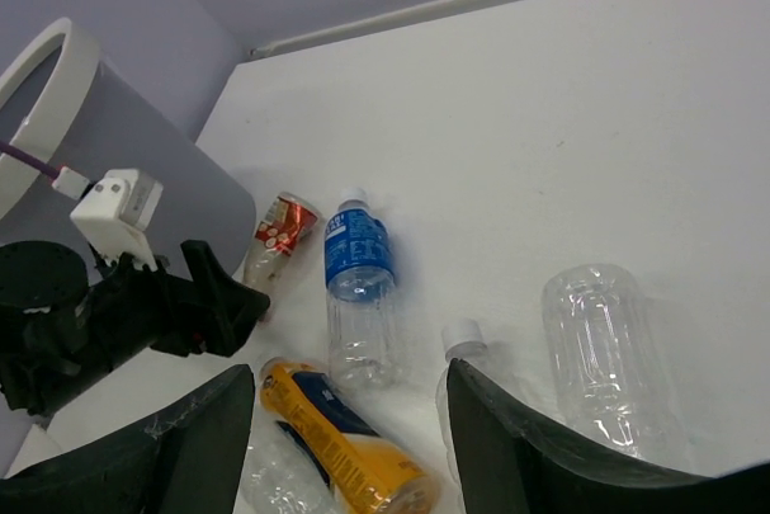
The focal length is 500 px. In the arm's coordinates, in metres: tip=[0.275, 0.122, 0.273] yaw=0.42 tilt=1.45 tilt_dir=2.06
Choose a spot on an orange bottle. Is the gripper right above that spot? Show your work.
Orange bottle: at (346, 447)
Spot straight below the gripper: (569, 502)
Error right in the picture ≈ -0.137 m
Error up in the picture ≈ 0.047 m
Picture right, in the arm's axes = (cos(yaw), sin(yaw)) = (cos(0.42), sin(0.42)) = (0.913, 0.408)
Picture up, in the arm's axes = (-sin(yaw), cos(yaw)) = (-0.408, 0.913)
Move = error right * picture right + error up * picture up = -0.137 * (0.913, 0.408) + 0.047 * (-0.408, 0.913) = (-0.144, -0.013) m
Goal = tip + move = (0.275, 0.122) + (-0.144, -0.013) = (0.131, 0.109) m
Distance to move = sqrt((-0.144)^2 + (-0.013)^2) = 0.145 m
Lined up (within 0.02 m)? 0.145 >= 0.02, so no
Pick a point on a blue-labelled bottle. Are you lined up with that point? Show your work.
Blue-labelled bottle: at (359, 283)
Spot straight below the gripper: (569, 502)
Error right in the picture ≈ -0.128 m
Error up in the picture ≈ 0.193 m
Picture right, in the arm's axes = (cos(yaw), sin(yaw)) = (cos(0.42), sin(0.42)) = (0.913, 0.408)
Picture up, in the arm's axes = (-sin(yaw), cos(yaw)) = (-0.408, 0.913)
Move = error right * picture right + error up * picture up = -0.128 * (0.913, 0.408) + 0.193 * (-0.408, 0.913) = (-0.196, 0.124) m
Goal = tip + move = (0.275, 0.122) + (-0.196, 0.124) = (0.079, 0.246) m
Distance to move = sqrt((-0.196)^2 + 0.124^2) = 0.232 m
Lined up (within 0.02 m)? 0.232 >= 0.02, so no
